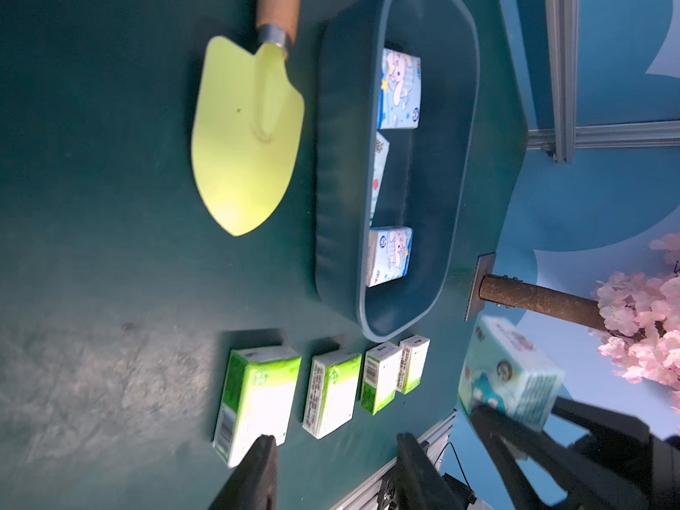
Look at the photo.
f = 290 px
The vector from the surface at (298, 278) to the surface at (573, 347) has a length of 0.759 m.
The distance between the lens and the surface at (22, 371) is 0.128 m.
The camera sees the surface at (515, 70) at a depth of 0.569 m.
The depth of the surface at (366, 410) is 0.387 m.
